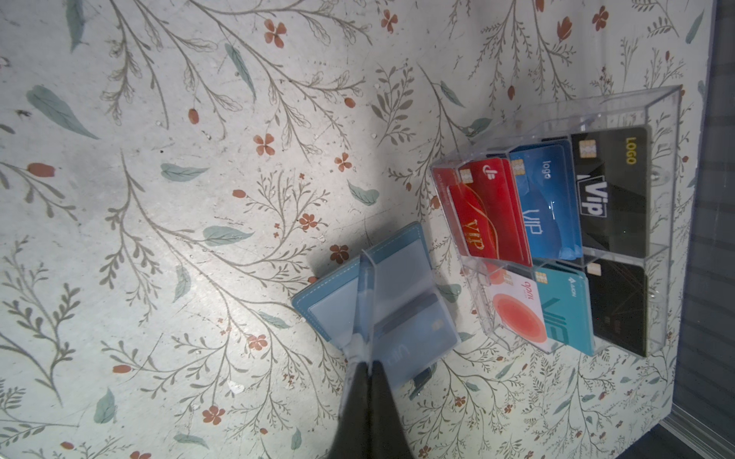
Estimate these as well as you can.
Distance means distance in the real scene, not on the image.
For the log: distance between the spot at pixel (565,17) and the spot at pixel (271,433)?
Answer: 16.9 inches.
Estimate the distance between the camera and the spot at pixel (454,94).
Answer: 8.0 inches.
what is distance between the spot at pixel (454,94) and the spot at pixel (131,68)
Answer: 8.3 inches.
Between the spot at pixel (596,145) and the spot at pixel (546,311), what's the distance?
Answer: 5.6 inches.
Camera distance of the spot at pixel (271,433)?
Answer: 9.6 inches.
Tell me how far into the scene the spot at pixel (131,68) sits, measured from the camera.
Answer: 5.7 inches.
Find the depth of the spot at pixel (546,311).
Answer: 9.3 inches.
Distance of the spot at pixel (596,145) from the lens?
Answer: 6.2 inches.
